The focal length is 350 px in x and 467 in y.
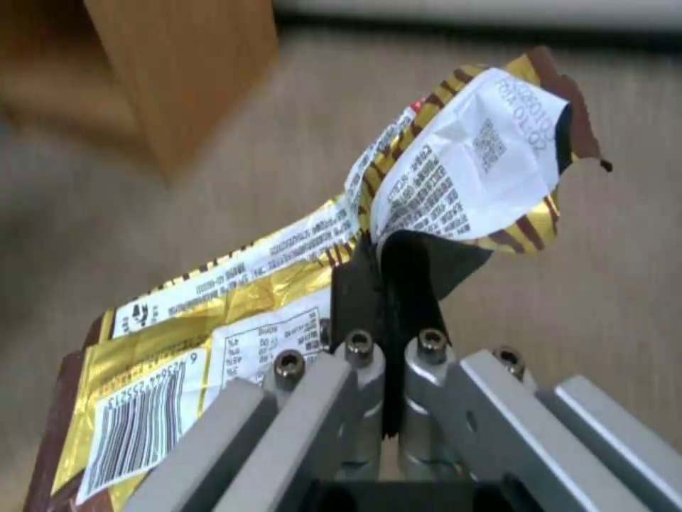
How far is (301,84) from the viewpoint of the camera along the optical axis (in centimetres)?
45.4

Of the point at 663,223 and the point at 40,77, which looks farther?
the point at 40,77

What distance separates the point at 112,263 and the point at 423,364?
344 mm

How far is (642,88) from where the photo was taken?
394mm

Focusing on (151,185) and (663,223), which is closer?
(663,223)

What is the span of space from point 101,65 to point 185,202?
28.1 centimetres

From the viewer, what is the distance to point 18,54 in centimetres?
51.7

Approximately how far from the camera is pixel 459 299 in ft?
0.927

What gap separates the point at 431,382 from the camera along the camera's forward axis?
8.8 centimetres

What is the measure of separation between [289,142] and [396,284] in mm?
311

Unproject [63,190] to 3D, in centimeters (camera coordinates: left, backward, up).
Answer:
(32.0, -39.4, 5.7)

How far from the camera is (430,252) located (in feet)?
0.412

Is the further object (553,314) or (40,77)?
(40,77)

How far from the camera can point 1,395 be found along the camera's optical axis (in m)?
0.279

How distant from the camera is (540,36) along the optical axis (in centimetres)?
47.4

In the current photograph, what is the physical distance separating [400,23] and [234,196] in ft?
1.100

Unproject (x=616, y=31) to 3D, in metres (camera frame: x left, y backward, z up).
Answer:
(-0.369, -0.460, 0.226)

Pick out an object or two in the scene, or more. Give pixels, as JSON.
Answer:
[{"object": "wrapper", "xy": [285, 284]}]
